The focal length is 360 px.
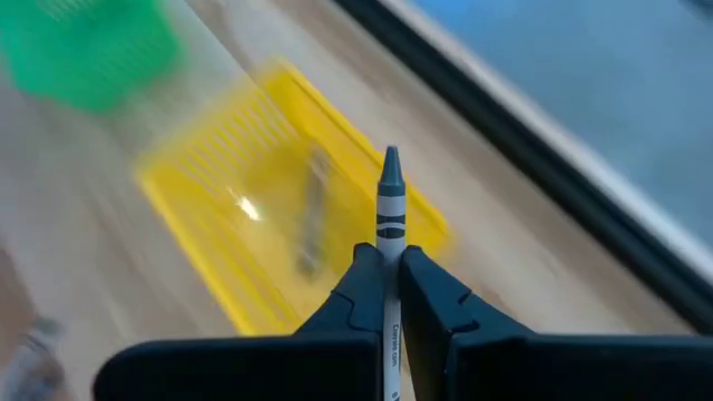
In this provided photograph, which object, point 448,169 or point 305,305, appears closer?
point 305,305

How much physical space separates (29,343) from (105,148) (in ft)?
0.489

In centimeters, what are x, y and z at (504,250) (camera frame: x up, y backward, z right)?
(-3.2, -23.2, 9.0)

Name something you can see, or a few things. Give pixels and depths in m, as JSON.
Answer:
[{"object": "grey crayon", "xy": [389, 206], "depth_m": 0.092}, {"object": "yellow bin", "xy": [212, 167], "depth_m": 0.236}]

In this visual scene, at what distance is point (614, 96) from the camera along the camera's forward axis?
0.258 m

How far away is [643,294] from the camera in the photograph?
0.215 m

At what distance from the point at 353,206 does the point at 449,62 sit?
0.126 meters

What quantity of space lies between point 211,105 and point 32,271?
179 millimetres

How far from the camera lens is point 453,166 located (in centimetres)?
25.4

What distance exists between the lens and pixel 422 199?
0.627 ft

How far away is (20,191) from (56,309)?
108 mm

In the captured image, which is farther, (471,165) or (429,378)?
(471,165)

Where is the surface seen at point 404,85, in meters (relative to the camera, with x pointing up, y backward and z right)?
(0.089, -0.279, 0.032)

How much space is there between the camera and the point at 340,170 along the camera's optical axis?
25.4 cm

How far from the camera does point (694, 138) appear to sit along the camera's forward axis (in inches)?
9.61

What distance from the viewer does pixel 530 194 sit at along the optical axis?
0.241 metres

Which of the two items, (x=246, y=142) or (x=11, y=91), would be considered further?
(x=11, y=91)

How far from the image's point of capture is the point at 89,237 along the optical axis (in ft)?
0.878
